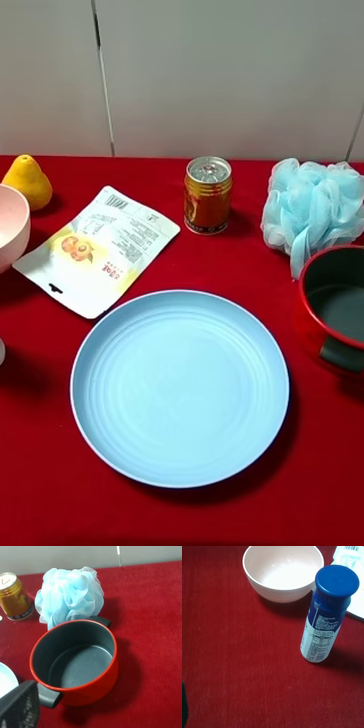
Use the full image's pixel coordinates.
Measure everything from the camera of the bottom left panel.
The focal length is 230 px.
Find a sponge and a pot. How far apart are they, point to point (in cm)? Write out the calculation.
Sponge: at (68, 596), depth ≈ 44.0 cm
Pot: at (97, 689), depth ≈ 36.5 cm
Offset across the image ≈ 17.2 cm
Depth offset = 44.0 - 36.5 = 7.5 cm
Total distance = √(offset across the image² + depth offset²) = √(17.2² + 7.5²) = 18.8 cm
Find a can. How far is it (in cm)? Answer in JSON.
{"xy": [14, 596], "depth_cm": 50.4}
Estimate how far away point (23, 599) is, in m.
0.53
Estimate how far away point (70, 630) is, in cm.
44.3
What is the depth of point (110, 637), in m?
0.41
